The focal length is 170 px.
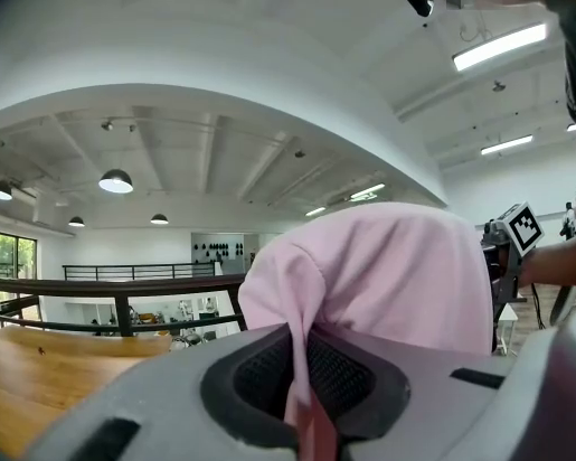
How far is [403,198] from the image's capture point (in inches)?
197.43

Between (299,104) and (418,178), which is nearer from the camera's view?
(299,104)

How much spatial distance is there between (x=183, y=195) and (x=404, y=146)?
7.058 m

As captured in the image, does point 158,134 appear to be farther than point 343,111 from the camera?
Yes

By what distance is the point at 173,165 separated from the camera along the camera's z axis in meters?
4.304

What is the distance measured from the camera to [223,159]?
445.8 cm

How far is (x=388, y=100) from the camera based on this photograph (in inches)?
93.19

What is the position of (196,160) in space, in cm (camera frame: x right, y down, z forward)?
(-257.9, -198.2, 429.7)

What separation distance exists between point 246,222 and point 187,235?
2446mm

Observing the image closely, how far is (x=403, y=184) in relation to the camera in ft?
8.429

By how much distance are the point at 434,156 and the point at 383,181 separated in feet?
5.863

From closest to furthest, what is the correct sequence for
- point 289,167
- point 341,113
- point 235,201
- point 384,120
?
1. point 341,113
2. point 384,120
3. point 289,167
4. point 235,201

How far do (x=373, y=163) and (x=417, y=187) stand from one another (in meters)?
1.501

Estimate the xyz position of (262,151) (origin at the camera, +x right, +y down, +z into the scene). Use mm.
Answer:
(-693, -2104, 4280)

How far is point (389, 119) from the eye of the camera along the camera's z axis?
2327mm

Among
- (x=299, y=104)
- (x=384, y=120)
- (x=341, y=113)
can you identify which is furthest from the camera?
(x=384, y=120)

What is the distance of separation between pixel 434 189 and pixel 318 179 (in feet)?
11.342

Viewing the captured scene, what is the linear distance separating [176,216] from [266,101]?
619.5cm

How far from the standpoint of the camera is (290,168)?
4.988 metres

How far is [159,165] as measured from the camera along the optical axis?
412.6 centimetres

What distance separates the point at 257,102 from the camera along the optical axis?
1.112 m

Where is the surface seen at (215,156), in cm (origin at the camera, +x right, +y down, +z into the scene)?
(-198.9, -204.4, 426.8)

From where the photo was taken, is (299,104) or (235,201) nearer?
(299,104)
